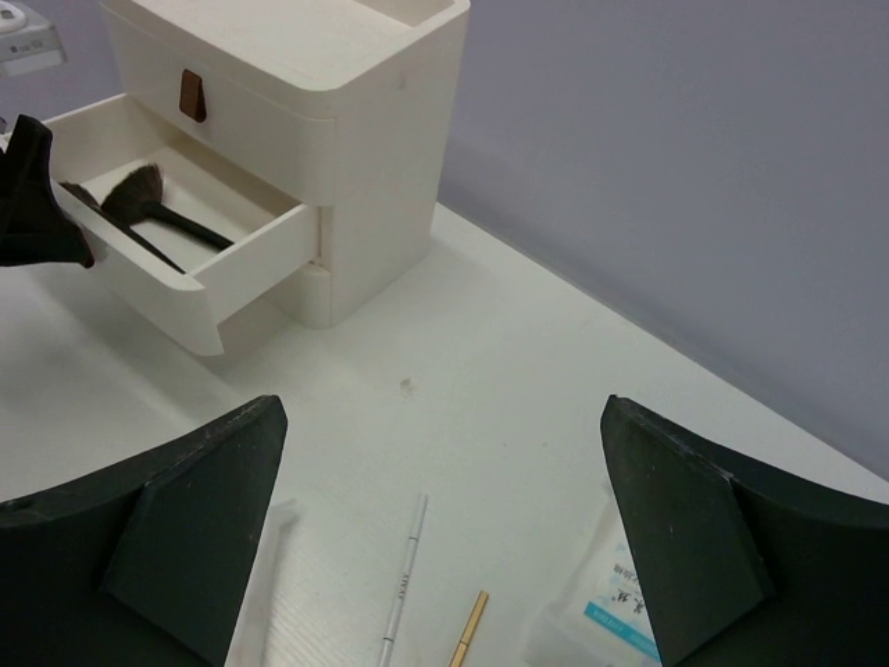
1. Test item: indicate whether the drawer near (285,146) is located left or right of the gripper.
Easy: left.
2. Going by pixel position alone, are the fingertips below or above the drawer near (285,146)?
In the picture, the fingertips are below the drawer near (285,146).
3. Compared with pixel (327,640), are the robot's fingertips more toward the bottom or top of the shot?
The robot's fingertips are closer to the top edge than pixel (327,640).
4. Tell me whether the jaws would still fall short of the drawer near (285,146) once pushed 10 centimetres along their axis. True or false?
True.
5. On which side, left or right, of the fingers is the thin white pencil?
Left, I think.
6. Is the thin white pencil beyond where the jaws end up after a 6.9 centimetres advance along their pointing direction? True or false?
True.
